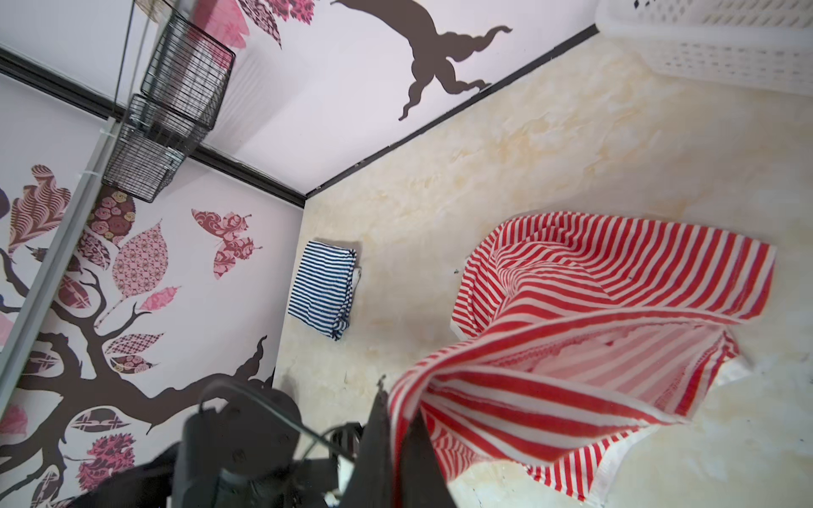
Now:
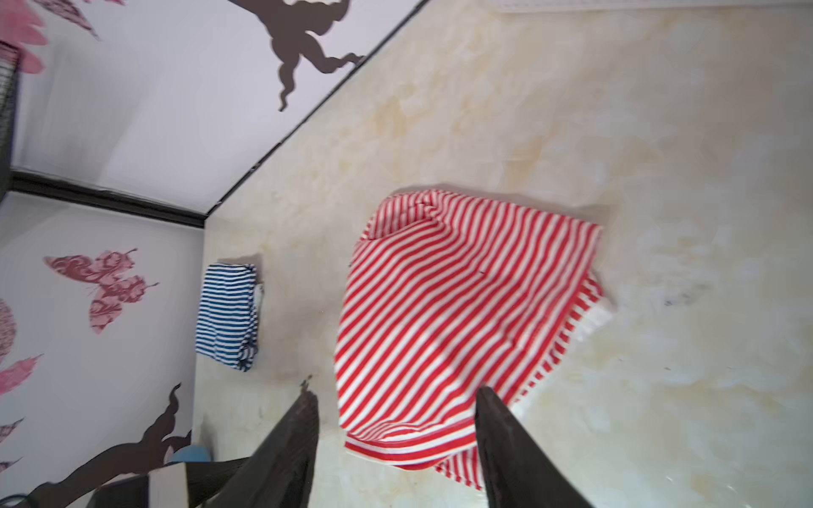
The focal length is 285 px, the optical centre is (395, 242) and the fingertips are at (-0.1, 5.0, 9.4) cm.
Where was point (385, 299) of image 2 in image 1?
[508, 305]
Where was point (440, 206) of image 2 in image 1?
[577, 229]
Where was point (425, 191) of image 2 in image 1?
[561, 214]
